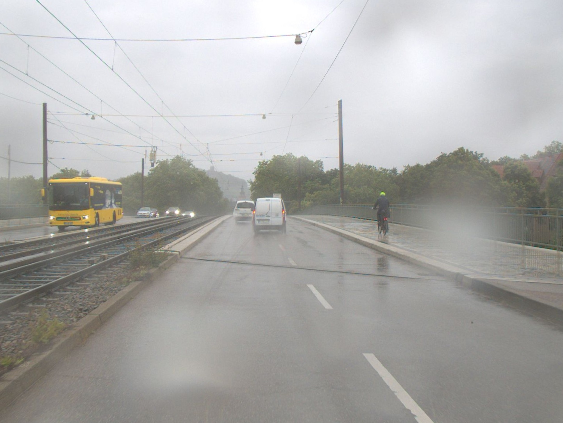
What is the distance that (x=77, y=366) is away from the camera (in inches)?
241

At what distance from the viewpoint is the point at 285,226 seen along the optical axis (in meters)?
31.4

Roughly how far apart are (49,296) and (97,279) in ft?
8.34

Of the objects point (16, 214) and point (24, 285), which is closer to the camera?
point (24, 285)

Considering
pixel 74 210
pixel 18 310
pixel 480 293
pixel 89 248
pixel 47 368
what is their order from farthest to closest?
pixel 74 210 > pixel 89 248 > pixel 480 293 > pixel 18 310 > pixel 47 368

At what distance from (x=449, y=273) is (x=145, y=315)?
783cm

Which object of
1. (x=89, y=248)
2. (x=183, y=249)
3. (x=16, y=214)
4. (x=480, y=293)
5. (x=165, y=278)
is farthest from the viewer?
(x=16, y=214)

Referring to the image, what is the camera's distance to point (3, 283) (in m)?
12.4

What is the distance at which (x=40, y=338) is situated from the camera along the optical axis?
6331mm

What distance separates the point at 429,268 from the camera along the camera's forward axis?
16.0 m

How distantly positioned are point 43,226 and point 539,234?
38.3 metres

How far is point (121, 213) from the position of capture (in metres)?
48.3

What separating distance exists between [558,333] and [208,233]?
23500 millimetres

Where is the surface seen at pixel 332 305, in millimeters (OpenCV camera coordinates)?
(817, 1432, 10210)

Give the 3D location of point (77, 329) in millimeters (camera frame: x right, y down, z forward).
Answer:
(-2329, 1285, 7148)

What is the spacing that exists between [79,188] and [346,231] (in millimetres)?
17942

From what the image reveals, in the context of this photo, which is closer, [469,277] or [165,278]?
[469,277]

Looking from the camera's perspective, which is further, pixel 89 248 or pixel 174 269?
pixel 89 248

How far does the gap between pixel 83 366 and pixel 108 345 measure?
678 mm

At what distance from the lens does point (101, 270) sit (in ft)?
47.0

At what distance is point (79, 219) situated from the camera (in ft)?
129

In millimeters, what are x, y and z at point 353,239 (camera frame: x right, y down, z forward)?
(3137, 1173, 27712)

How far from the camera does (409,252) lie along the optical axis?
19290 mm
